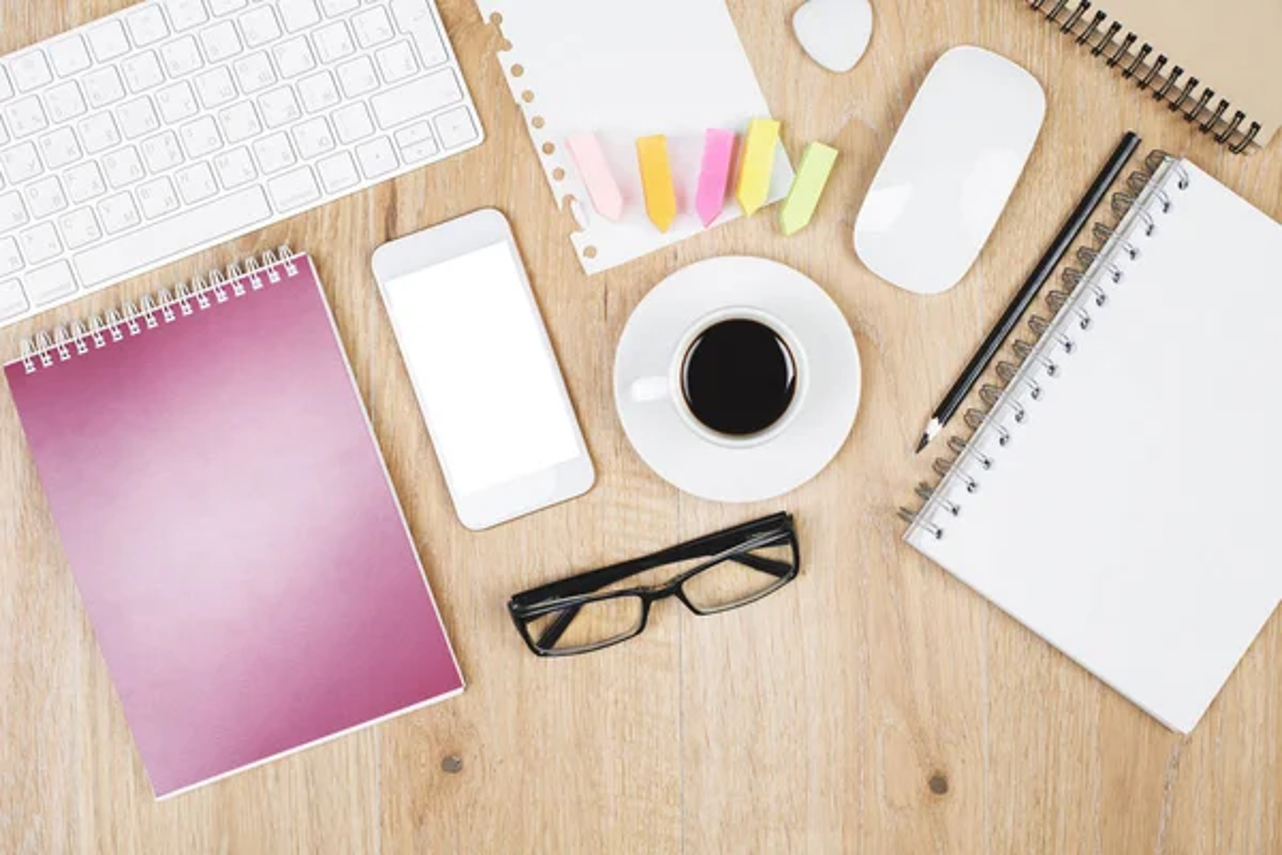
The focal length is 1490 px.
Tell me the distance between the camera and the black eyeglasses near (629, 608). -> It's 687 millimeters away.
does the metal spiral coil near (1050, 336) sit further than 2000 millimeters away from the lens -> No.
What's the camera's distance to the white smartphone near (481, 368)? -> The depth is 674 millimeters.
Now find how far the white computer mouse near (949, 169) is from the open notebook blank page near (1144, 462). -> My estimate is 159 millimeters.
